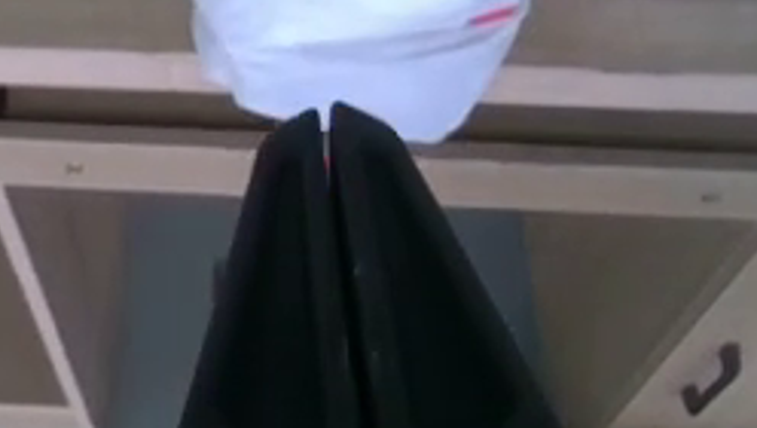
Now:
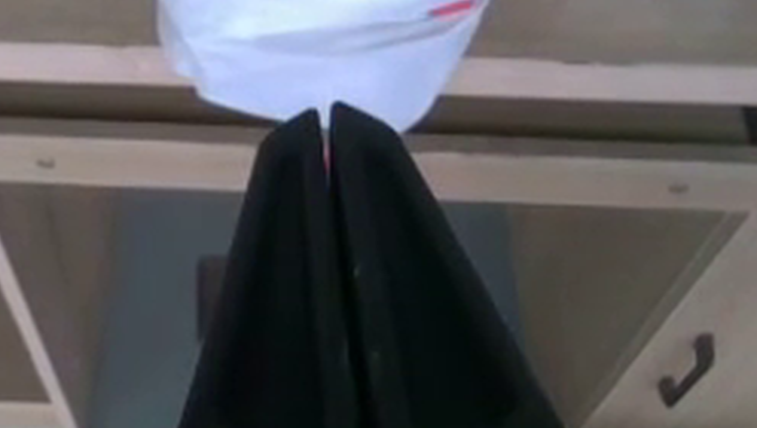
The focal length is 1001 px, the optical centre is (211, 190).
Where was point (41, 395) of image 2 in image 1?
[59, 399]
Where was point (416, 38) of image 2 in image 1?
[457, 46]
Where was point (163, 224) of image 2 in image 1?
[179, 227]
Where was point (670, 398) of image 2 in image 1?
[693, 407]
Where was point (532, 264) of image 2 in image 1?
[551, 269]
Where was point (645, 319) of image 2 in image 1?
[670, 327]
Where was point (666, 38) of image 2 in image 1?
[706, 47]
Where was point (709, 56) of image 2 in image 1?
[749, 66]
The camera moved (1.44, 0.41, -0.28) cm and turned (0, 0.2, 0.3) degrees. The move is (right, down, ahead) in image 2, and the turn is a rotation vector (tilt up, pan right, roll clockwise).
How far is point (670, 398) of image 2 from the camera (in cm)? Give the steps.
Match in image 1: (693, 407)
Lens distortion: small
Without the rotation = (693, 407) rotated by (0, -0.2, -0.3) degrees = (690, 404)
Shift in x = 690 - 670 = 20 px
Pixels from centre = 690 - 211 = 479 px
Depth = (focal length * move right - pixels from centre * move ahead) / shift = (1001 * 1.44 - 479 * (-0.28)) / 20 = (1441.44 - (-134.12)) / 20 = 1575.56 / 20 = 78.8 cm
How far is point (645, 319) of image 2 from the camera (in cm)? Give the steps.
Match in image 1: (670, 327)
Lens distortion: small
Without the rotation = (670, 327) rotated by (0, -0.2, -0.3) degrees = (666, 324)
Shift in x = 666 - 645 = 21 px
Pixels from centre = 666 - 211 = 455 px
Depth = (focal length * move right - pixels from centre * move ahead) / shift = (1001 * 1.44 - 455 * (-0.28)) / 21 = (1441.44 - (-127.4)) / 21 = 1568.84 / 21 = 74.7 cm
